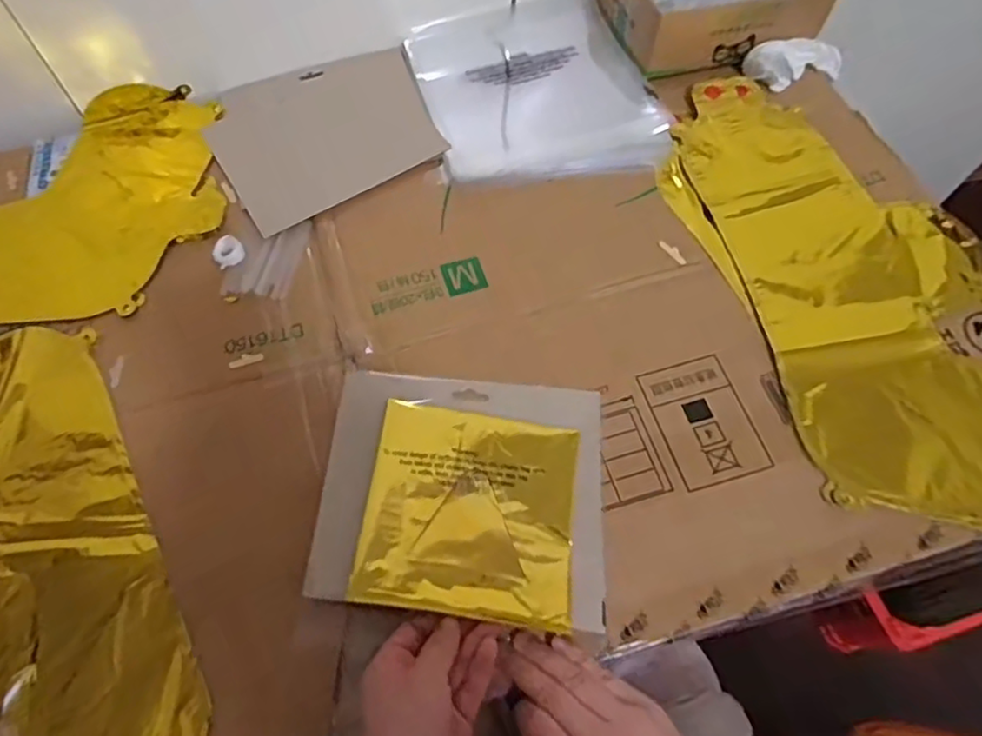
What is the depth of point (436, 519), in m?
0.448
